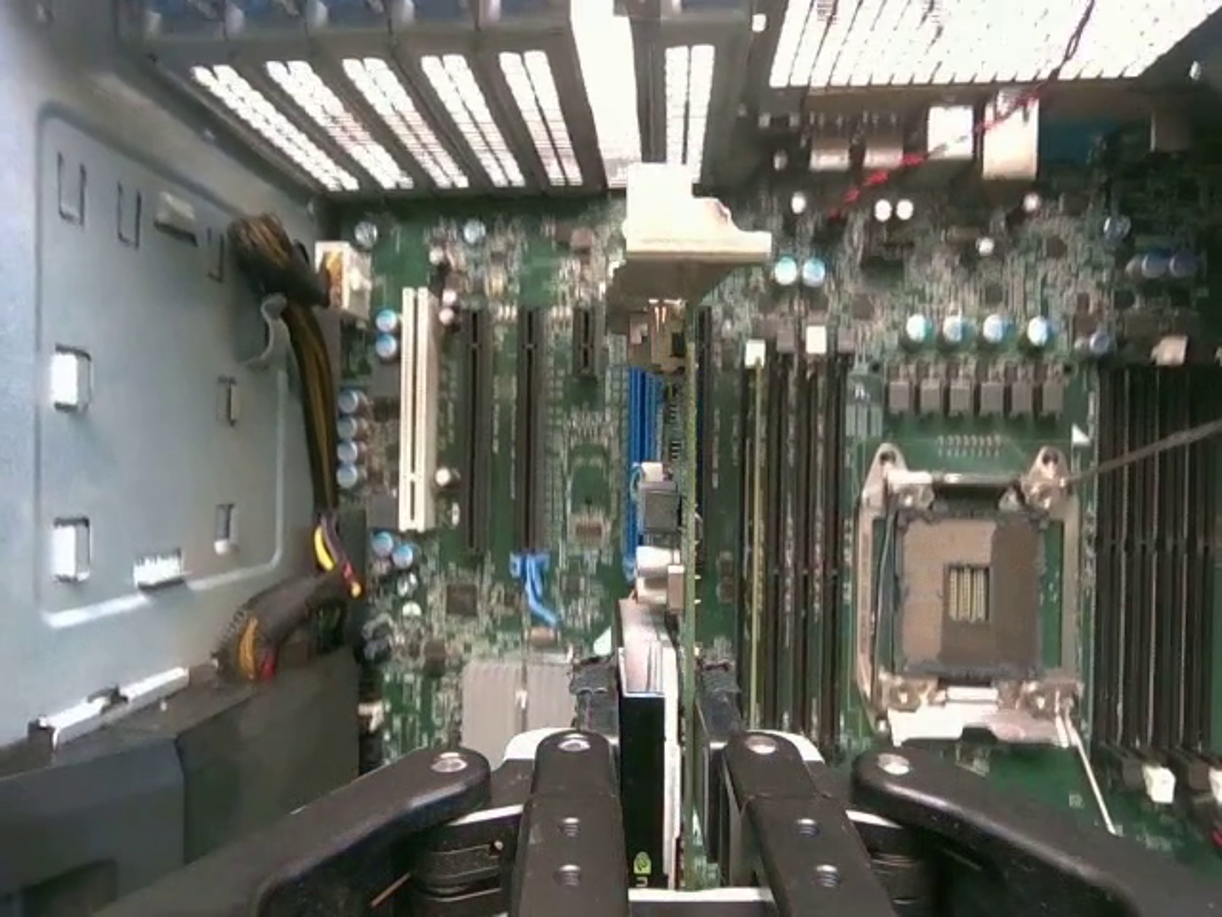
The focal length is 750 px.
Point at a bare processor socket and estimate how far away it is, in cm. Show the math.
Pixel: (965, 593)
Opposite edges: (968, 474), (968, 728)
Apparent span = 728 - 474 = 254 px
Physical span ≈ 8.7 cm
Distance = focal length × physical span / apparent span = 750 × 8.7 / 254 = 25.7 cm
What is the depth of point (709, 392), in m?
0.271
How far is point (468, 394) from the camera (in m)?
0.278
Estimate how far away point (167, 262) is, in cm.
20.0
